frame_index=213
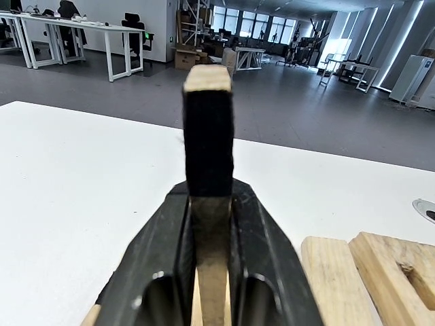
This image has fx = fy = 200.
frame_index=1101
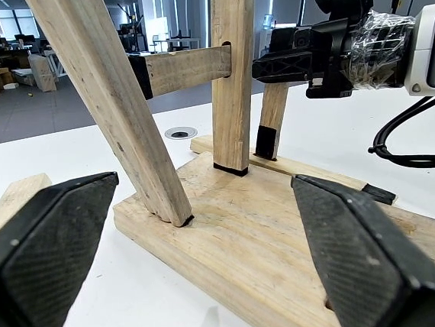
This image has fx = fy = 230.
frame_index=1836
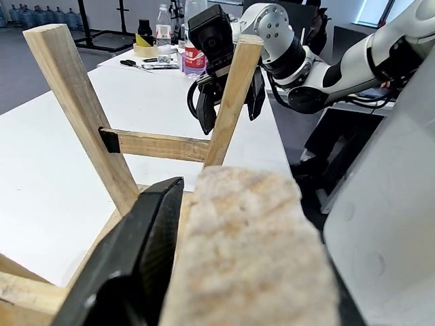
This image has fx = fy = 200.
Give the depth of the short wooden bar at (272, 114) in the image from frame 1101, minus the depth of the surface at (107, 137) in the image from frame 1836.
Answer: 6.8 cm.
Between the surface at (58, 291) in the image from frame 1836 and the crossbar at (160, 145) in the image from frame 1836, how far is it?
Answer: 13.5 cm.
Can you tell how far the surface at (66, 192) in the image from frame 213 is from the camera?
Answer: 22.2 cm.
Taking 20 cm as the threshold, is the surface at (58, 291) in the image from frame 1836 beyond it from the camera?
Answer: No.
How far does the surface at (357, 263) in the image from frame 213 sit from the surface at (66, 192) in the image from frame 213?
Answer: 29.5 cm.
